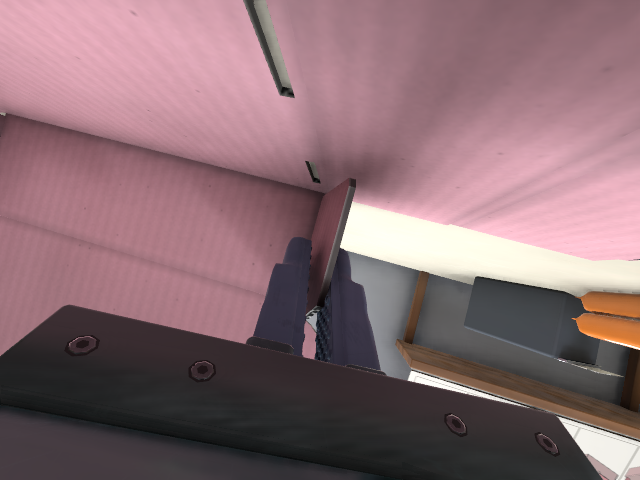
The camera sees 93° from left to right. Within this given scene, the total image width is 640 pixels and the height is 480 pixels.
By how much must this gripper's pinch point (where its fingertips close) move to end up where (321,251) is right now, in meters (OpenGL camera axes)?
(0.003, 0.004, 0.015)

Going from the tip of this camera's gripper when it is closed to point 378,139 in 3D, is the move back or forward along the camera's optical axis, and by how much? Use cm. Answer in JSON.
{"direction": "back", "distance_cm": 5.5}

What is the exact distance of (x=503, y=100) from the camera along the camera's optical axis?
64mm

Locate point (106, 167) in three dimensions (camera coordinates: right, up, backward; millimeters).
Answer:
(-146, 50, -207)

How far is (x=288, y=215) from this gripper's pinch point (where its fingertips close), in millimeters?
49

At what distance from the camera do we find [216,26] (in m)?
0.066

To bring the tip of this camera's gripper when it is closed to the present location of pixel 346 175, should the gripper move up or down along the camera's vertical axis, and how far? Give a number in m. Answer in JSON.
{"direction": "up", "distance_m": 0.040}

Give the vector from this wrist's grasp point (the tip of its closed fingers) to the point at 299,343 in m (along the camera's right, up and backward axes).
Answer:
(-0.003, -0.020, 0.067)

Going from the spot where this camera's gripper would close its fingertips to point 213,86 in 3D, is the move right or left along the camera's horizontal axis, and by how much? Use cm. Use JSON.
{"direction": "left", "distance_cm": 3.0}

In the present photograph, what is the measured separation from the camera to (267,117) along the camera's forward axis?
104 mm

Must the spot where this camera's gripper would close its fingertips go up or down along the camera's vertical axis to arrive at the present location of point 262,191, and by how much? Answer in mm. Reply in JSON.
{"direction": "up", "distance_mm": 41}

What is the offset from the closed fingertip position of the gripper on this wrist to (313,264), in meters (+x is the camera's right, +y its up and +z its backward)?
(-0.001, -0.002, 0.003)

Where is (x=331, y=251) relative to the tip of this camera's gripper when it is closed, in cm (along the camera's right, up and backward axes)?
(0.7, 0.5, 3.6)

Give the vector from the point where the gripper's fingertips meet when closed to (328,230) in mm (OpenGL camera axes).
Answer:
(6, 14, 19)

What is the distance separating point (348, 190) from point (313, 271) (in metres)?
0.046

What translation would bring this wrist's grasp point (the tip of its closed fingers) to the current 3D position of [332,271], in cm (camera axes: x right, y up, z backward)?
(0.7, -0.2, 3.6)

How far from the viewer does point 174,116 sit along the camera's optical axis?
0.128 metres

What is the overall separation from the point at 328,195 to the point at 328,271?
0.195 ft

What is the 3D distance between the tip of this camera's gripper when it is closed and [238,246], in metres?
0.065

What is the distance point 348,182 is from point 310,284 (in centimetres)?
5.2
